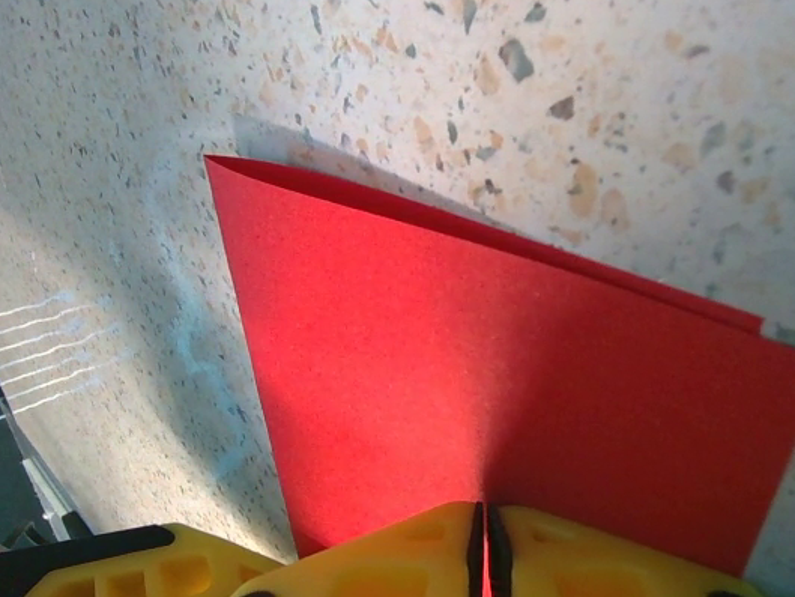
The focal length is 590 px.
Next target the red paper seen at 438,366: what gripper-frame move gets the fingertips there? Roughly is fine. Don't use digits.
Zero inches to the left / one inch up / zero inches forward.
